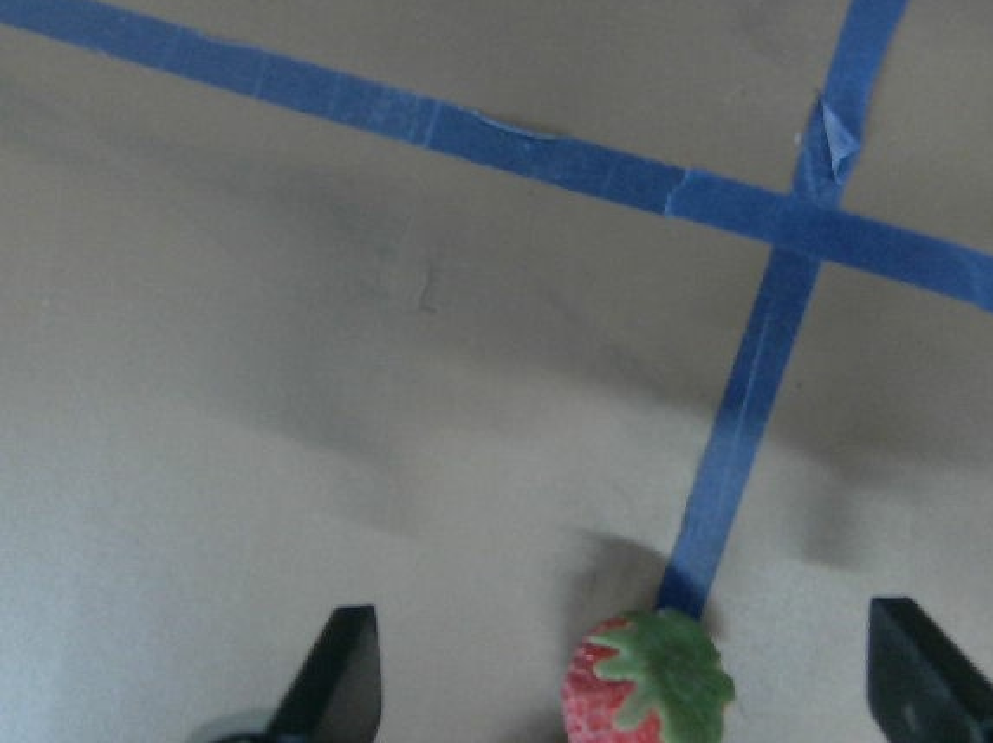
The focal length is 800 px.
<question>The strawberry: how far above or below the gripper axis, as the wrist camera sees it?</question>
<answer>Down by 0.4cm.</answer>
